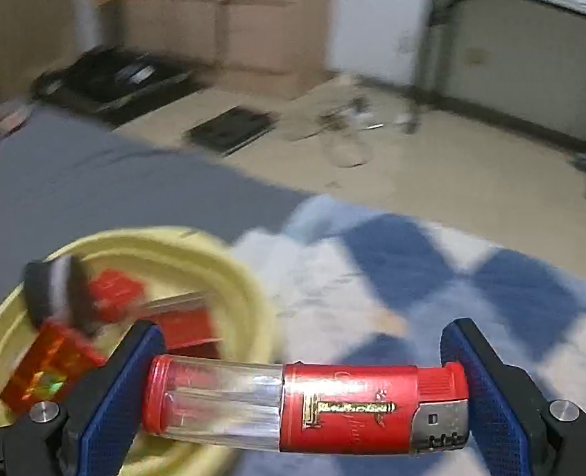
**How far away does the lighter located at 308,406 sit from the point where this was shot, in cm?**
9.0 cm

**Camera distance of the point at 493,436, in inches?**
3.0 in

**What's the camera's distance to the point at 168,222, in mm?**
458 mm

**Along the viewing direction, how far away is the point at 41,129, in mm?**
615 mm

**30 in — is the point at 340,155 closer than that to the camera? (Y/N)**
N

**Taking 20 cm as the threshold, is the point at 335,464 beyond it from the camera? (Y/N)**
Y

